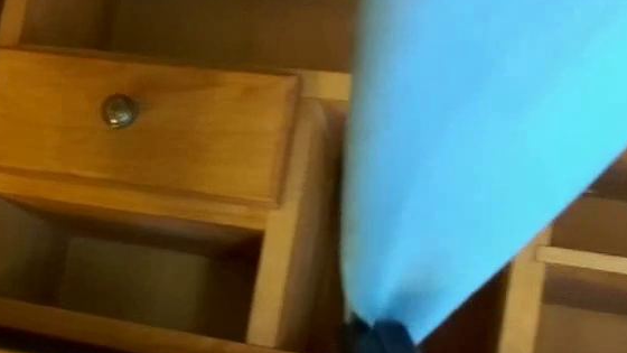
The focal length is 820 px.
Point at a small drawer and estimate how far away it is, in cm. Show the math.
Pixel: (175, 128)
Opposite edges: (126, 183), (141, 62)
Apparent size = √((141 - 126)² + (183 - 62)²) = 122 px
Physical size ≈ 7.6 cm
Distance from the camera = focal length · physical size / apparent size = 820 · 7.6 / 122 = 51.1 cm
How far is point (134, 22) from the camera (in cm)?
66.4
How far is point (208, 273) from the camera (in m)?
0.614
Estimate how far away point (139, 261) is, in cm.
62.9
